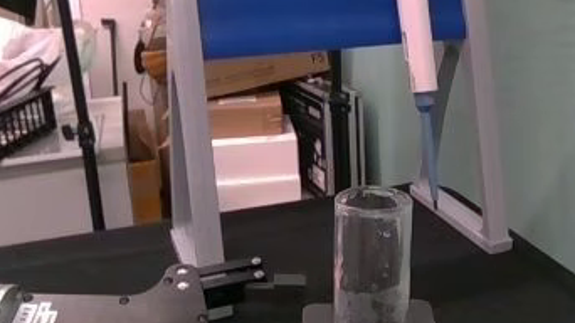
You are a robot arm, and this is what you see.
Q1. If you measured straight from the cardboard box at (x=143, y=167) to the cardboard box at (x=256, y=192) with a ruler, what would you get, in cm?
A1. 55.1

